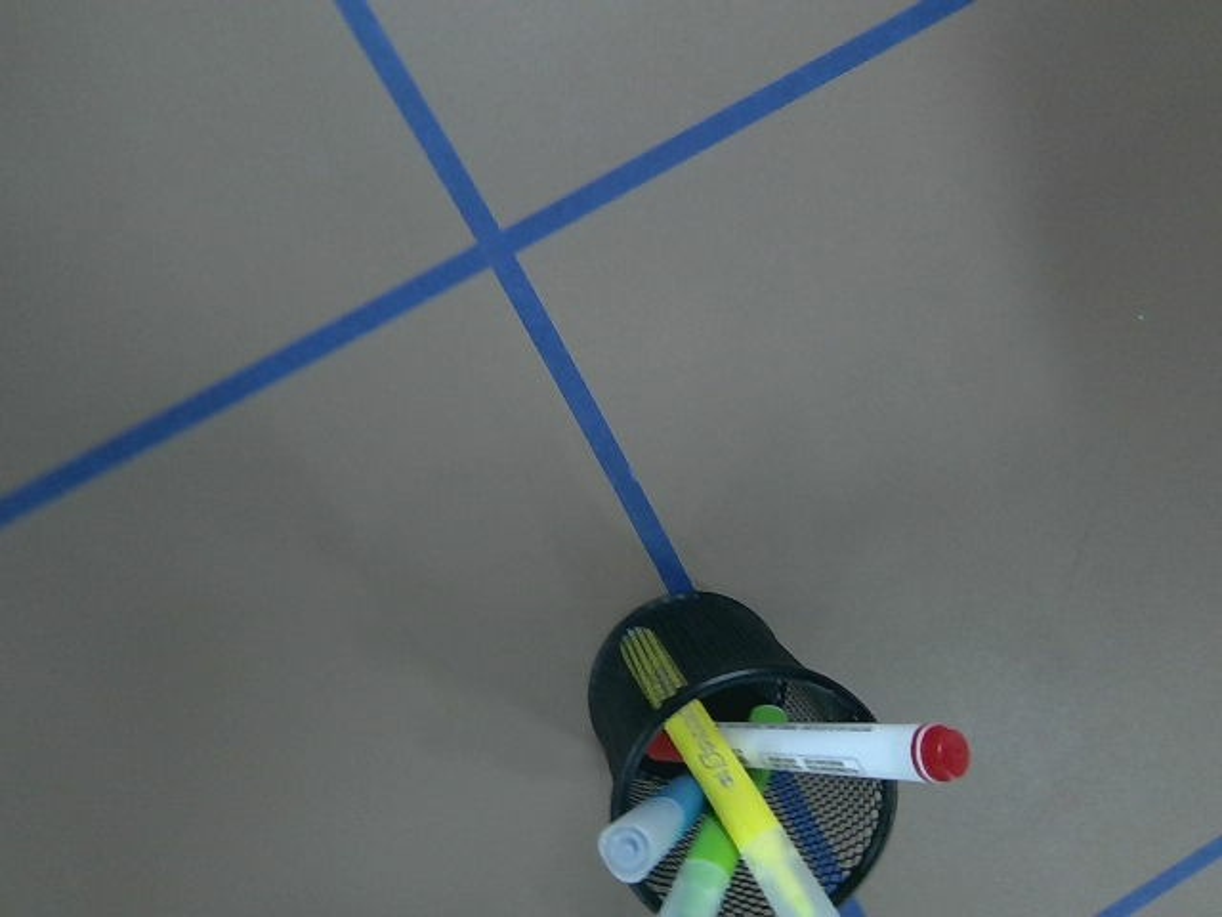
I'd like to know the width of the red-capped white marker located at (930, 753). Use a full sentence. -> A gripper closing on the red-capped white marker located at (930, 753) needs an opening of about 1.3 centimetres.
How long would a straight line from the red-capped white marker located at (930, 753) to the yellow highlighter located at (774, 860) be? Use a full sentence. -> Taking depth into account, the red-capped white marker located at (930, 753) and the yellow highlighter located at (774, 860) are 5.8 centimetres apart.
